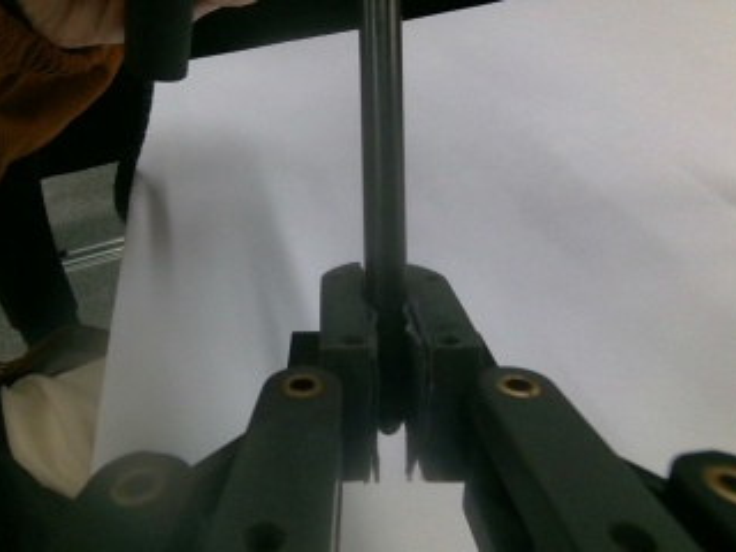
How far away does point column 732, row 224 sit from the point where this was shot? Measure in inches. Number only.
9.6

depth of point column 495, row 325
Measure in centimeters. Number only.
21.3

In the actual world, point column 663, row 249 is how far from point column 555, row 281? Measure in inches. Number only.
2.1

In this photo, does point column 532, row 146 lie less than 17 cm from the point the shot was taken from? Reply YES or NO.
NO.

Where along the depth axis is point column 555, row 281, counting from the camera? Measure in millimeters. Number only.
228

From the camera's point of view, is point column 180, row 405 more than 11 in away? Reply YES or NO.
NO.

